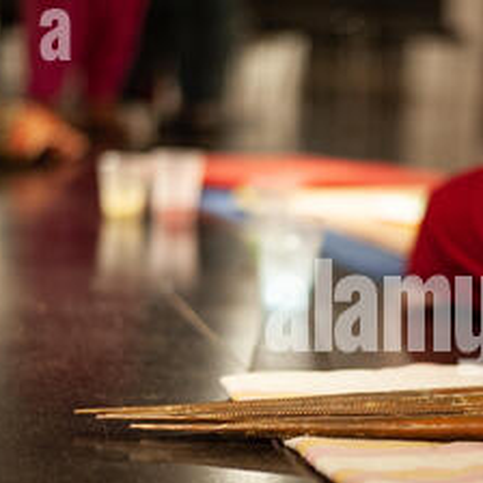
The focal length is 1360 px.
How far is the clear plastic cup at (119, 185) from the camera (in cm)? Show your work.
Endpoints: (121, 152), (121, 220)
Real span ≈ 13.3 cm
Span in pixels = 220 - 152 = 68 px
Depth = focal length × real span / span in pixels = 1360 × 13.3 / 68 = 266.0 cm
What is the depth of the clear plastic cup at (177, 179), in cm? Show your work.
Endpoints: (177, 150), (177, 216)
Real span ≈ 13.1 cm
Span in pixels = 216 - 150 = 66 px
Depth = focal length × real span / span in pixels = 1360 × 13.1 / 66 = 269.9 cm
